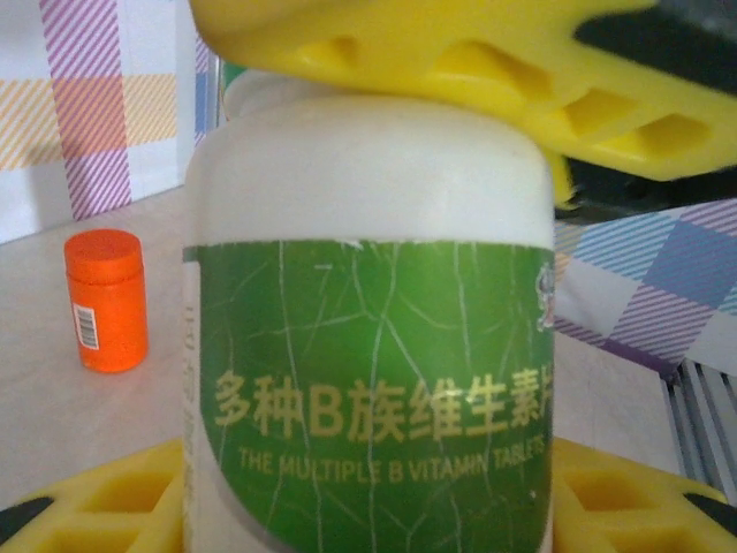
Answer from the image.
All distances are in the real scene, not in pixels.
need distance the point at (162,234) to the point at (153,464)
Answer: 55.6 centimeters
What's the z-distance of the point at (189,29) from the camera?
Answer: 61.8 centimeters
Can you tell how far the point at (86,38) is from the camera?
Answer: 49.5 centimeters
